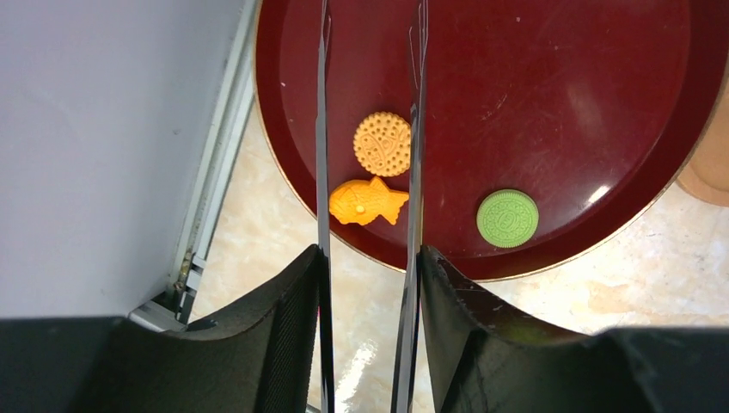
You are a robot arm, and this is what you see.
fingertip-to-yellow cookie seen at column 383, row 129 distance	14.8 centimeters.
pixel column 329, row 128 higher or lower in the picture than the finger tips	Higher.
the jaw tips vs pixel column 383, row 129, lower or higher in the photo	Lower.
